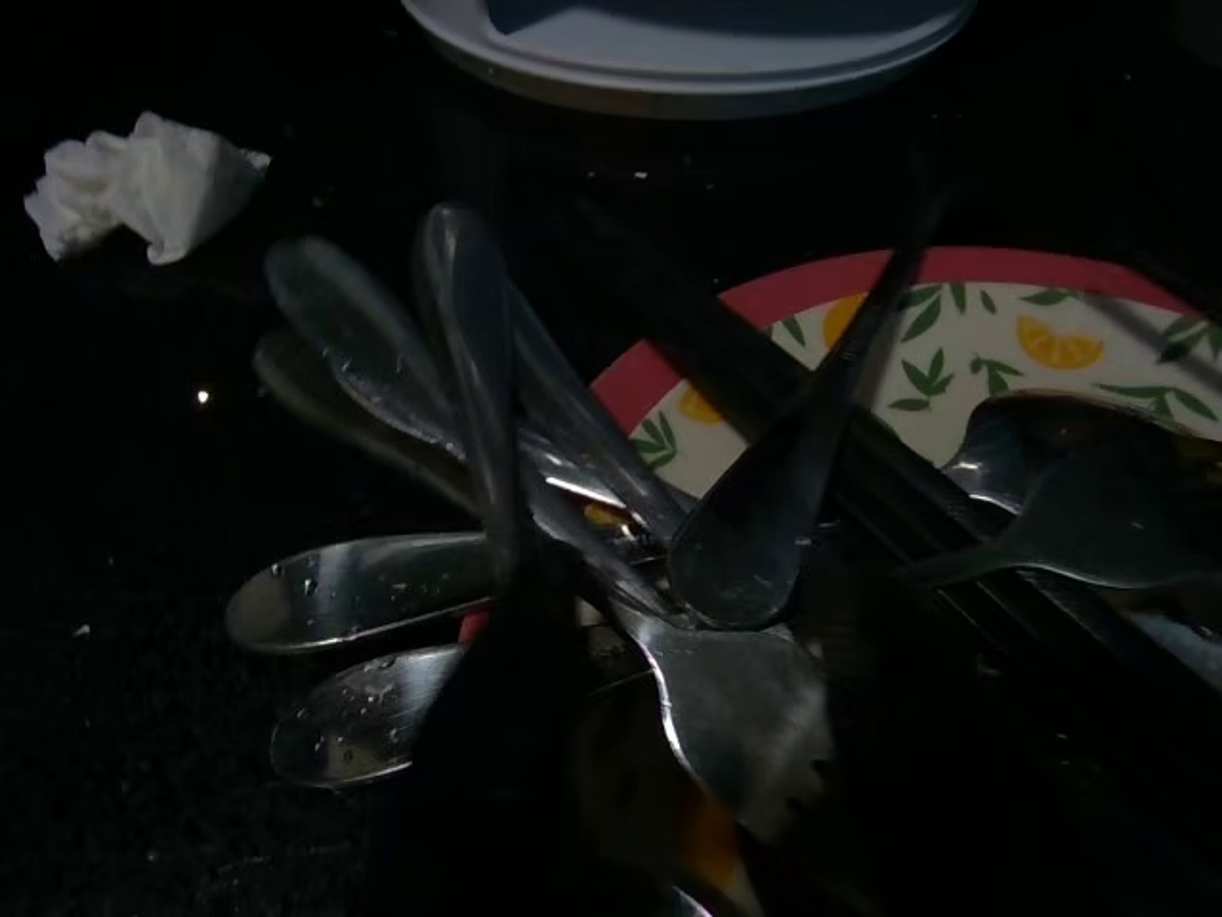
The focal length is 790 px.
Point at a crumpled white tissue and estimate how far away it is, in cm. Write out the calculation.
Pixel: (142, 180)
Edges: (38, 182), (251, 194)
Span in the image = √((251 − 38)² + (194 − 182)²) = 213 px
True span ≈ 6.1 cm
Depth = focal length × true span ÷ span in the image = 790 × 6.1 ÷ 213 = 22.6 cm
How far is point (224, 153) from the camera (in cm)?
23.1
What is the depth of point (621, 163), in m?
0.254
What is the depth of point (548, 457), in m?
0.134
